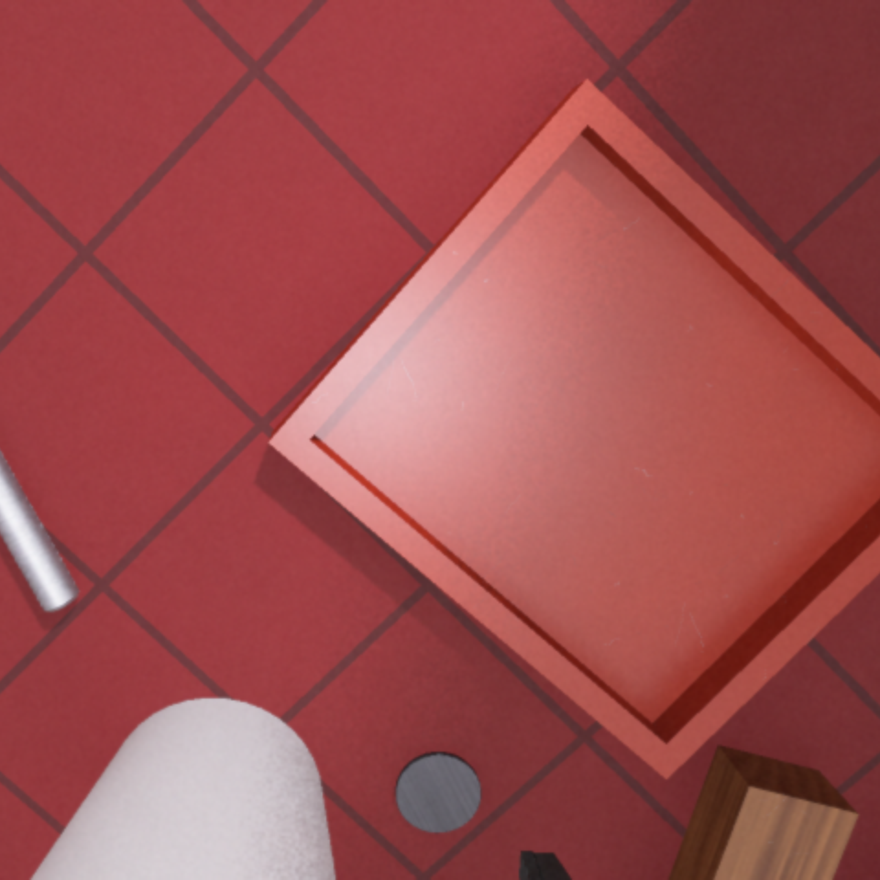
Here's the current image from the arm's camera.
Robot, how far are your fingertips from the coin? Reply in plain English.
3.5 inches from the fingertips.
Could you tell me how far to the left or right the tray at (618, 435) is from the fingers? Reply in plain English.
About 3.0 inches right, I think.
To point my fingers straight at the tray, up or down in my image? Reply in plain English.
It has to go up to point at the tray.
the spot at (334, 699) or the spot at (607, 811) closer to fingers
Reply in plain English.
The spot at (334, 699) sits closer.
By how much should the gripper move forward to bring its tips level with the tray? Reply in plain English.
About 2.8 inches along the axis.
